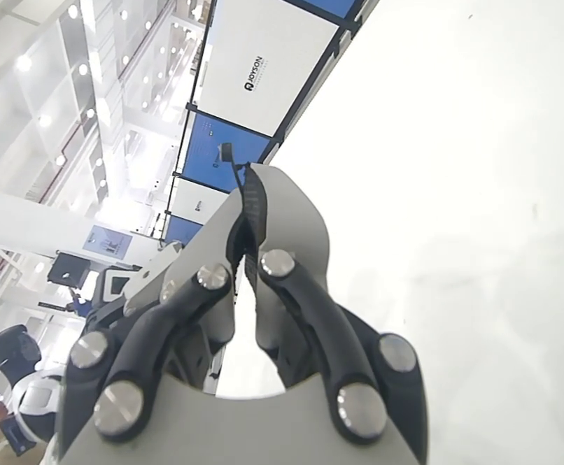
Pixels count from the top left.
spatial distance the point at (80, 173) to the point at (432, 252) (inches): 251
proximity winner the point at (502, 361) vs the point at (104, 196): point at (502, 361)
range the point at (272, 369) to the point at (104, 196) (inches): 247
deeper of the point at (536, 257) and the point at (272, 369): point at (272, 369)
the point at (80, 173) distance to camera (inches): 208
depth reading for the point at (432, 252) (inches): 9
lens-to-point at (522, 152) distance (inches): 7
